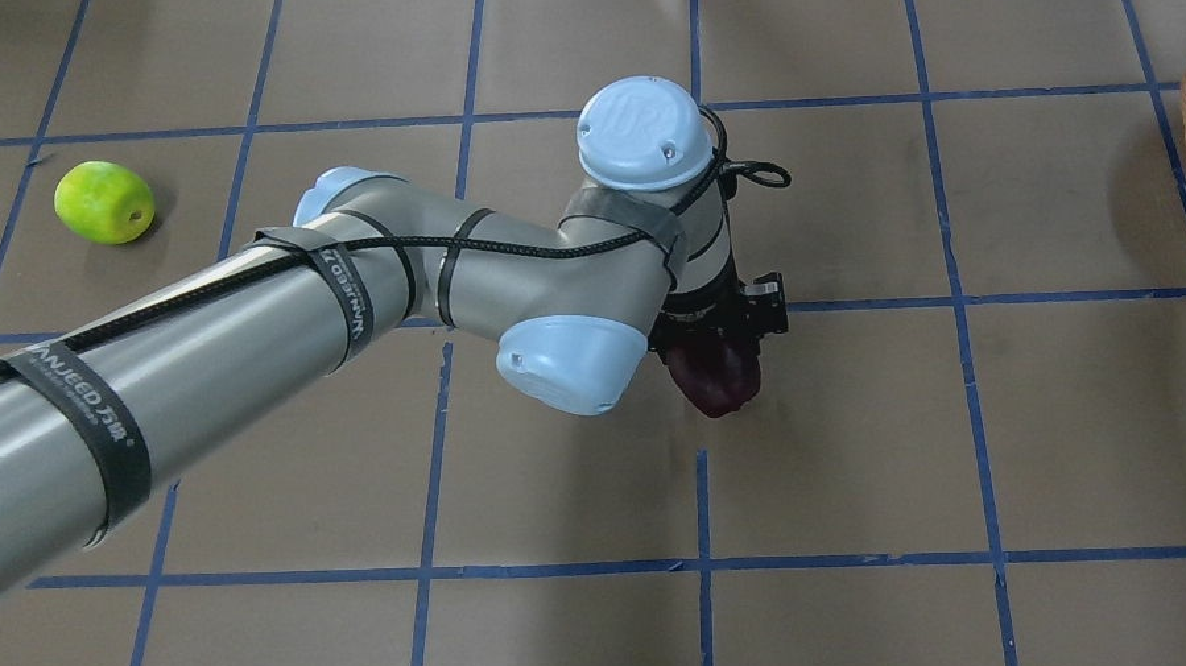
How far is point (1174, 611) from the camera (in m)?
0.750
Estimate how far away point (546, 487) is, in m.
0.823
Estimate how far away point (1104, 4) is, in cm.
100.6
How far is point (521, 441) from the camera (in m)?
0.840
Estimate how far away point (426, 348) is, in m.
0.884
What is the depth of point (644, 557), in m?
0.794
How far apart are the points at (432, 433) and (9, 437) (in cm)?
52.9
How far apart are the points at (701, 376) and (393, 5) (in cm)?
62.2
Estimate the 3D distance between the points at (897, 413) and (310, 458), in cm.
53.5
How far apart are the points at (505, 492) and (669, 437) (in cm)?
15.4
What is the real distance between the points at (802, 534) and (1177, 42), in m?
0.668
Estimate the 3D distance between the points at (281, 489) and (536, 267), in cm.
45.8
